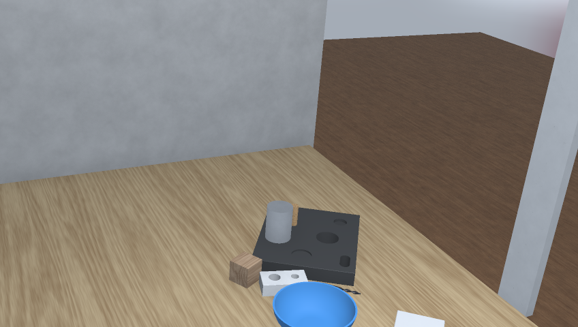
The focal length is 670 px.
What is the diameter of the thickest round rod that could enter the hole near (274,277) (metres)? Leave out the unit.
0.020
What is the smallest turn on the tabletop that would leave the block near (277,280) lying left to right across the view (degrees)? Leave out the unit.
11
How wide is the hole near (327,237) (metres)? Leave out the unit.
0.043
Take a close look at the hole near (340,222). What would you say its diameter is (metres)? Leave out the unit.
0.027
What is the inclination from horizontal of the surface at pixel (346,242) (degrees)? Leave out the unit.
0
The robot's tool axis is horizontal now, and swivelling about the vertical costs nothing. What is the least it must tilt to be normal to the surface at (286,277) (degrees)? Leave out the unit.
90
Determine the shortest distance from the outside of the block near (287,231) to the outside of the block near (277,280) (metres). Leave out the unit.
0.004
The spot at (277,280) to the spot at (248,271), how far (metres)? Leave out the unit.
0.056
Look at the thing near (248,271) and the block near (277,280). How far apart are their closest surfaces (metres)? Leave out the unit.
0.004
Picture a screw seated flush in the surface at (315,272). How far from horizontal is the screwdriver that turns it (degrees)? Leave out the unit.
0
